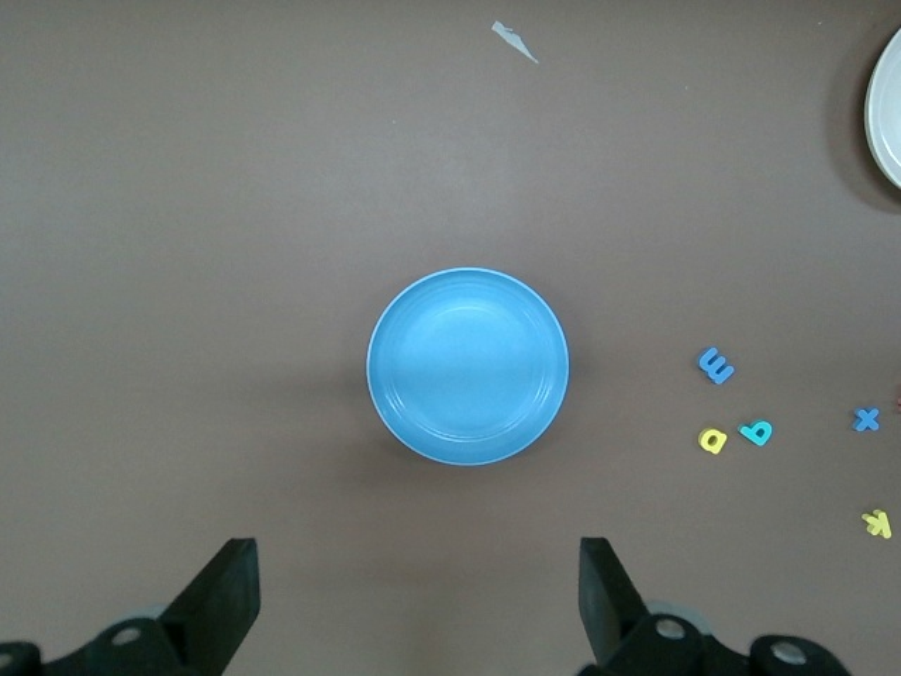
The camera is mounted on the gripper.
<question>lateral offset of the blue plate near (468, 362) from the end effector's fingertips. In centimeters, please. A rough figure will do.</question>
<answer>2 right</answer>
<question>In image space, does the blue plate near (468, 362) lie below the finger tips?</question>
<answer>no</answer>
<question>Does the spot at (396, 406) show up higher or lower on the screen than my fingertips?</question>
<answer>higher</answer>
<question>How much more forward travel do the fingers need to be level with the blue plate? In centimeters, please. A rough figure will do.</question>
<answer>39</answer>
